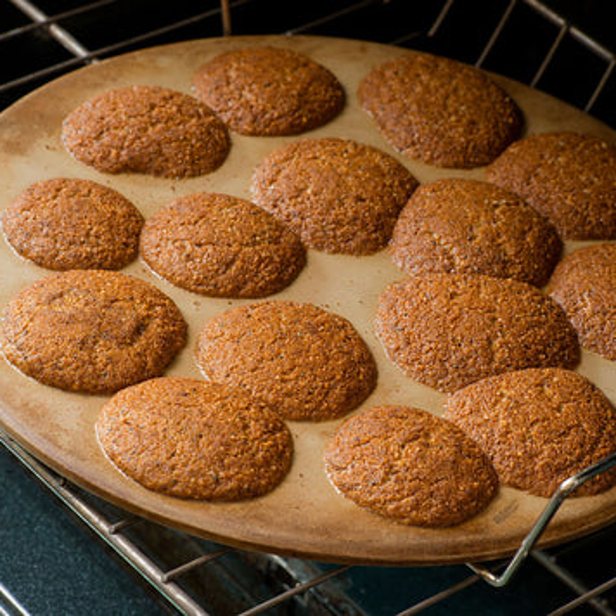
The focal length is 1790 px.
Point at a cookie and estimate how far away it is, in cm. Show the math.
Pixel: (471, 329)
Opposite edges: (374, 324), (575, 334)
Apparent span = sqrt((575 - 374)**2 + (334 - 324)**2) = 201 px
True span ~ 8.3 cm
Distance = focal length * true span / apparent span = 1790 * 8.3 / 201 = 73.9 cm
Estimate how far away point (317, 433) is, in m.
0.70
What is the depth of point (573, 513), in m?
0.68
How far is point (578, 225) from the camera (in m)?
0.80
